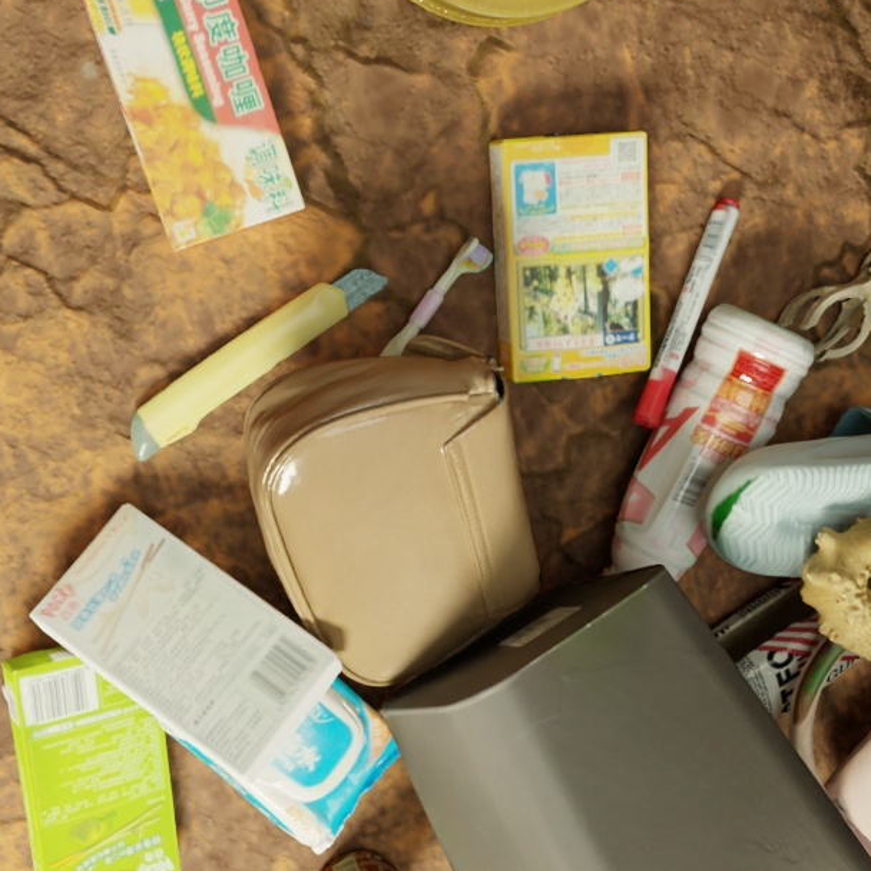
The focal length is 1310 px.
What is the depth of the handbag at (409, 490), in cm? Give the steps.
Opposite edges: (330, 361), (416, 677)
Real size parallel to the image plane: about 18.2 cm
Size in pixels = sqrt((416 - 330)^2 + (677 - 361)^2) = 327 px
Depth = focal length * real size / size in pixels = 1310 * 18.2 / 327 = 72.9 cm
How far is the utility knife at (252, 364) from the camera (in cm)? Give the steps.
Opposite edges: (131, 445), (367, 269)
Real size parallel to the image plane: about 16.8 cm
Size in pixels = sqrt((367 - 131)^2 + (445 - 269)^2) = 294 px
Depth = focal length * real size / size in pixels = 1310 * 16.8 / 294 = 74.9 cm
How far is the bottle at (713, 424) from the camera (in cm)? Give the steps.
Opposite edges: (750, 312), (628, 571)
Real size parallel to the image plane: about 17.4 cm
Size in pixels = sqrt((750 - 628)^2 + (571 - 312)^2) = 286 px
Depth = focal length * real size / size in pixels = 1310 * 17.4 / 286 = 79.7 cm
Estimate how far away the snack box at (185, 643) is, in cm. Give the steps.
Opposite edges: (75, 561), (299, 724)
Real size parallel to the image plane: about 15.4 cm
Size in pixels = sqrt((299 - 75)^2 + (724 - 561)^2) = 277 px
Depth = focal length * real size / size in pixels = 1310 * 15.4 / 277 = 72.8 cm
